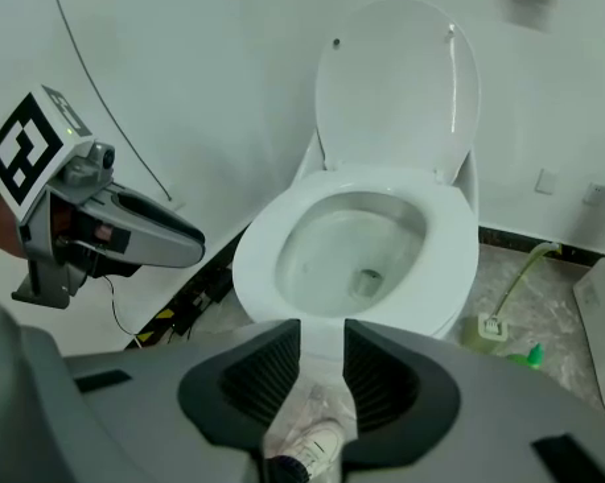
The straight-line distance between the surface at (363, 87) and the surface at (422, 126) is 0.161 m.
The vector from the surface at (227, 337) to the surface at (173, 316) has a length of 0.833 m.
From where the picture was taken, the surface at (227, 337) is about 0.083 m away.
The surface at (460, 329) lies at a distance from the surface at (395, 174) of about 0.543 m.
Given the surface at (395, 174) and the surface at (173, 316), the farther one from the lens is the surface at (173, 316).
